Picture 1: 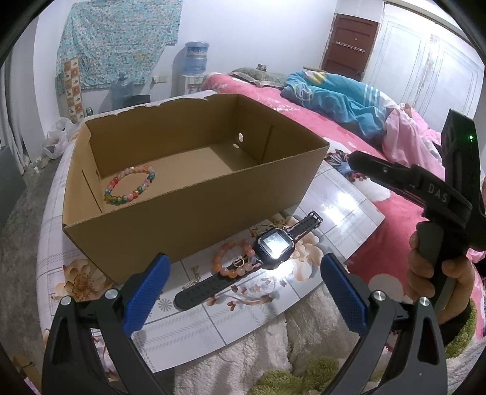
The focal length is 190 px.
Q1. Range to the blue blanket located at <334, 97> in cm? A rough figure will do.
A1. 59 cm

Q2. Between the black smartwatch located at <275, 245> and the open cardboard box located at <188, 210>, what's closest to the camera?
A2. the open cardboard box

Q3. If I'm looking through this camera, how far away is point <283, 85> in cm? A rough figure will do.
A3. 81 cm

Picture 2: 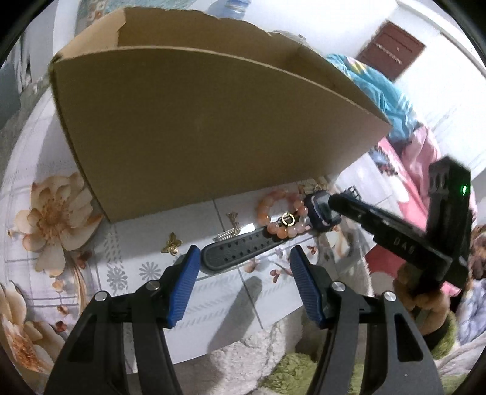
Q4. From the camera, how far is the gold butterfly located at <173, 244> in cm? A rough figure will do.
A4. 12 cm

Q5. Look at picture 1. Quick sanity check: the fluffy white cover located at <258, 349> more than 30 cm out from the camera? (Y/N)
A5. N

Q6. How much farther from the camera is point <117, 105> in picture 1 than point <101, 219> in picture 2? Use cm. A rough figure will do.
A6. 129 cm

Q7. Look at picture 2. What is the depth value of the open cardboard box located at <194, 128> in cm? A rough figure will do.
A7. 7 cm

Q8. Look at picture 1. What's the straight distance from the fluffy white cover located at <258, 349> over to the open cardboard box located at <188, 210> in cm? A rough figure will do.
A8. 17 cm

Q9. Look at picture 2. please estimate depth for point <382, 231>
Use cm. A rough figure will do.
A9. 12 cm

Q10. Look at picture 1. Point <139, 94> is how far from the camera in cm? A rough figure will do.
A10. 142 cm

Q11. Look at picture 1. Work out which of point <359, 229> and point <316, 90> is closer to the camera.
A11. point <359, 229>

